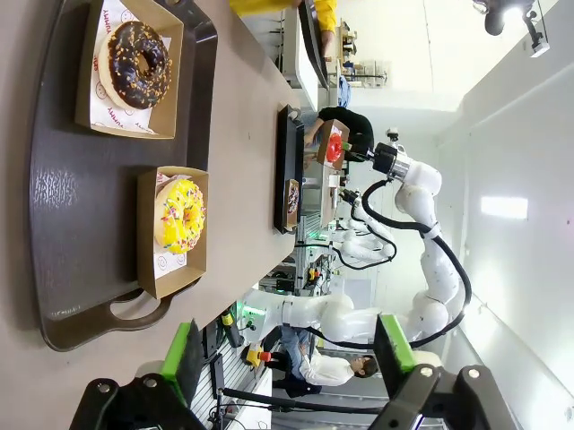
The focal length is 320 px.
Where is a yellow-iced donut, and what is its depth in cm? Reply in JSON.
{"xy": [180, 210], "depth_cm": 36.8}
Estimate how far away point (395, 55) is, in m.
4.339
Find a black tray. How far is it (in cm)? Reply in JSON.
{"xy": [84, 170], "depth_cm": 25.7}
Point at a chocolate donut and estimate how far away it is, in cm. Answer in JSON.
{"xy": [134, 87], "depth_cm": 26.0}
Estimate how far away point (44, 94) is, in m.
0.197
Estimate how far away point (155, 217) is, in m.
0.334
